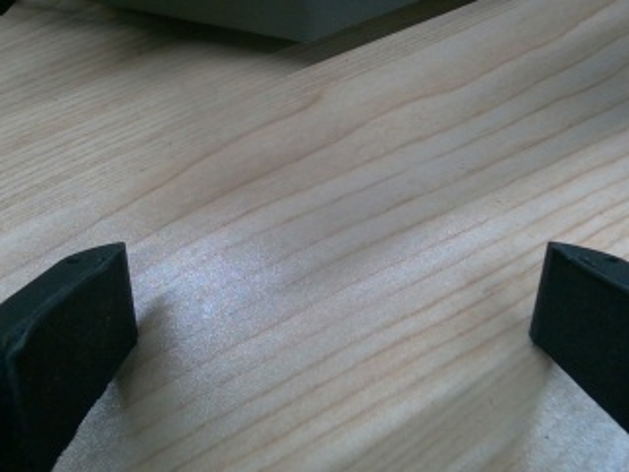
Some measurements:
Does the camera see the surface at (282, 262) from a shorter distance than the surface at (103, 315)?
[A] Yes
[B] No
B

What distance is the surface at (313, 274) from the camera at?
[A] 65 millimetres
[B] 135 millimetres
B

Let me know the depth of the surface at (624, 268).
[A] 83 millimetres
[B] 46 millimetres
A

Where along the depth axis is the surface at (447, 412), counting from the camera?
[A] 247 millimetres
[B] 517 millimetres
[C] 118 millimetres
C

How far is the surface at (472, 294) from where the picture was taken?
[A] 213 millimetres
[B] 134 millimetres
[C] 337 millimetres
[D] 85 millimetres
B

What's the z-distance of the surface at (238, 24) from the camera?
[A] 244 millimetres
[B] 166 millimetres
B

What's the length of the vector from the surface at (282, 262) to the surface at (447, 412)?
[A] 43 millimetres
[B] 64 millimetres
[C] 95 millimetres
B

